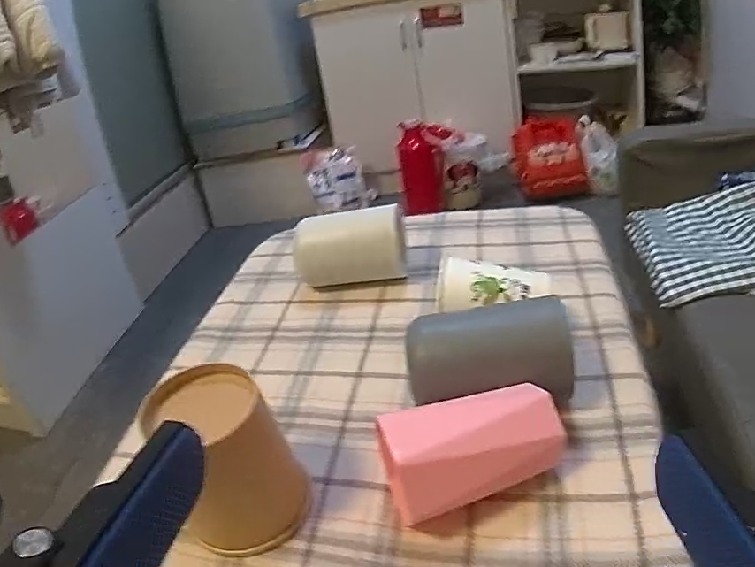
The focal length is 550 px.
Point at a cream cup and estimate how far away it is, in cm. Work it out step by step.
Location: (351, 244)
Edge pixels: (292, 253), (405, 241)
Apparent size = √((405 − 292)² + (253 − 241)²) = 114 px
Actual size ≈ 10.9 cm
Depth = focal length × actual size ÷ apparent size = 550 × 10.9 ÷ 114 = 52.6 cm
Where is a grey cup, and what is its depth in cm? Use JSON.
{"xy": [491, 350], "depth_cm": 32.5}
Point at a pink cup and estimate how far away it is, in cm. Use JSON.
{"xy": [473, 461], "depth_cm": 26.6}
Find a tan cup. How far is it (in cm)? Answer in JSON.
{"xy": [230, 456], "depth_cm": 25.0}
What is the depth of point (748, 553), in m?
0.066
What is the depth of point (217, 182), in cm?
201.6
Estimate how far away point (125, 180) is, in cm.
159.6
